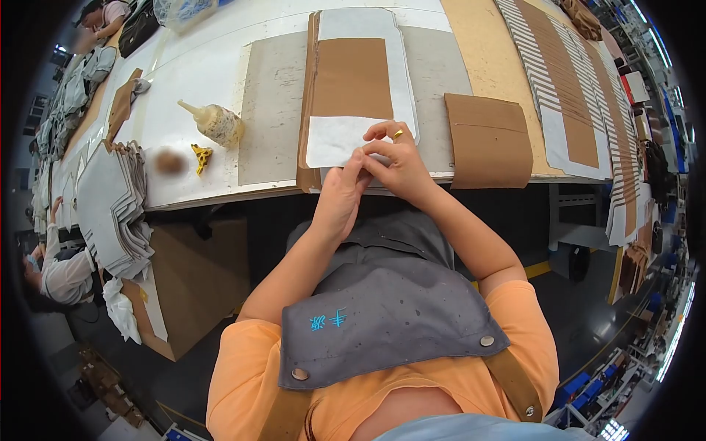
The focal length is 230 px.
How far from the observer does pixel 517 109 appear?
0.38m

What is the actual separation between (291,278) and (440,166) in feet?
1.04

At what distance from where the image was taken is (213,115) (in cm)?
29.7

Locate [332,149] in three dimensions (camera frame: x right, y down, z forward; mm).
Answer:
(-38, -93, 318)

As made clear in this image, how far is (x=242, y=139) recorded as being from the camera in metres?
0.39

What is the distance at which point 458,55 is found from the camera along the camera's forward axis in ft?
1.27

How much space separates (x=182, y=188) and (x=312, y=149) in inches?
13.10

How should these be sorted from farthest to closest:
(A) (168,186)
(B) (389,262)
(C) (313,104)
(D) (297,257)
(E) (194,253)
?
(E) (194,253)
(A) (168,186)
(C) (313,104)
(B) (389,262)
(D) (297,257)

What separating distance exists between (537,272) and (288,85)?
5.306 ft

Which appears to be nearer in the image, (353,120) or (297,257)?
(297,257)

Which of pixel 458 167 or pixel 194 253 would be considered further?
pixel 194 253

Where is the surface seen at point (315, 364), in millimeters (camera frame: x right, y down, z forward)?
(-38, 134, 167)

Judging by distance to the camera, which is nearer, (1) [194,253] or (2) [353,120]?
(2) [353,120]

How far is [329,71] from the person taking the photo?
1.178 ft

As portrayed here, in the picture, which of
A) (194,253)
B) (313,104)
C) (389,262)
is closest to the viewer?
(389,262)

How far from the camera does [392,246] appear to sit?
39.5 centimetres

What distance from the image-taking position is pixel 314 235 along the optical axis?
27.6 centimetres

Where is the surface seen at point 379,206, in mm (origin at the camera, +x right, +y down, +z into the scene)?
(45, -16, 506)

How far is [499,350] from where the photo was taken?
6.02 inches

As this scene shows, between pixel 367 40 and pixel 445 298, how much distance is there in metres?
0.47

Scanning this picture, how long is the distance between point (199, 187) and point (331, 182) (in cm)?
31.9

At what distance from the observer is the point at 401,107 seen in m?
0.36

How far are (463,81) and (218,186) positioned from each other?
0.56m
